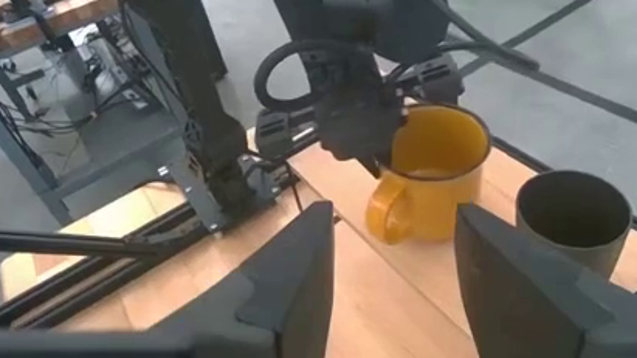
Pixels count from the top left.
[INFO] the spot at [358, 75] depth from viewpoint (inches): 16
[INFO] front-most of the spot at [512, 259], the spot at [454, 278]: spot at [512, 259]
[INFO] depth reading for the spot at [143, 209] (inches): 34
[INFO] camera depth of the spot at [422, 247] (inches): 20
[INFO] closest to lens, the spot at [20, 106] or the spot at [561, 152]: spot at [561, 152]
